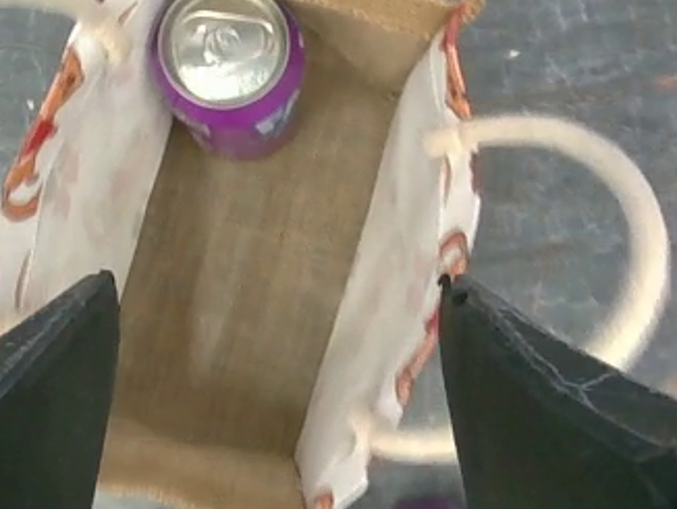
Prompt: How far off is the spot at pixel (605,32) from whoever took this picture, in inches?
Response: Looks like 17.8 in.

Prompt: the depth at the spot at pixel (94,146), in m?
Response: Looks like 0.346 m.

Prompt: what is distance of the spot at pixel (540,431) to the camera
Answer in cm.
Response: Roughly 9.4 cm from the viewpoint.

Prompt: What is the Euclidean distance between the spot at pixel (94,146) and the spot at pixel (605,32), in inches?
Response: Just about 11.3 in.

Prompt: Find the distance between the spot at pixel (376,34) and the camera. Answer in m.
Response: Depth: 0.331 m.

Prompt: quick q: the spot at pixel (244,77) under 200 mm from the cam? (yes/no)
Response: No.

